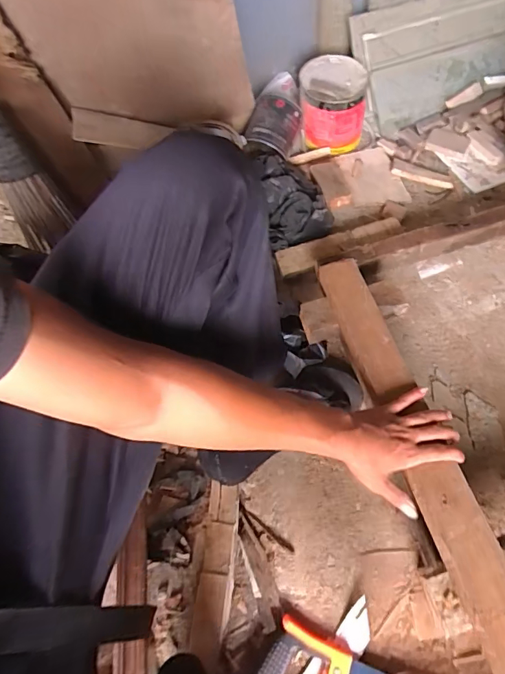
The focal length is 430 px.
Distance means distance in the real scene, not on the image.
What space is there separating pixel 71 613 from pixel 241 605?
0.383 meters

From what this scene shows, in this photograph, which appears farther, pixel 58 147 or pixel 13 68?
pixel 58 147

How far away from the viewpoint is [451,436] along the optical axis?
1.792 ft

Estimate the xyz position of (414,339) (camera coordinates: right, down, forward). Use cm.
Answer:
(30.5, -0.3, 76.4)

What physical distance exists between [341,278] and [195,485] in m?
0.404

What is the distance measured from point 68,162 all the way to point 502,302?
0.874 m

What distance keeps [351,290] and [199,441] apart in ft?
1.161

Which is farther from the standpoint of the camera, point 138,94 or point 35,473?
point 138,94

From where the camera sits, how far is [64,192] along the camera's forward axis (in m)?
0.855

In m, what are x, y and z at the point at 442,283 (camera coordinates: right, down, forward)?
(0.382, -0.112, 0.800)

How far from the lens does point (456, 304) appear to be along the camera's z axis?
0.780 meters

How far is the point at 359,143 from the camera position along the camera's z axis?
0.963m

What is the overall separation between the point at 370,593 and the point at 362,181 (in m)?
0.762

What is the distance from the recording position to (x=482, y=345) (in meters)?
0.743

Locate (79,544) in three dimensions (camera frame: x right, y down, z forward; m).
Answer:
(-0.127, 0.154, 0.388)

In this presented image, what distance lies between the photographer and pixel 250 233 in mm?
425

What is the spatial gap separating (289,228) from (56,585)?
0.655m

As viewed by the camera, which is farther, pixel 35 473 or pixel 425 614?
pixel 425 614

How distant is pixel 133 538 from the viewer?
2.068 ft

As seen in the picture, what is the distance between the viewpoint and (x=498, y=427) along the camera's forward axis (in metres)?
0.683

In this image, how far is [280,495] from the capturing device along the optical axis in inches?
27.78

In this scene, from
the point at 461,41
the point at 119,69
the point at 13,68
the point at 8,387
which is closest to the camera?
the point at 8,387

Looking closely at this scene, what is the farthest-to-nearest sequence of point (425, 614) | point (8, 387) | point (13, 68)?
point (13, 68)
point (425, 614)
point (8, 387)
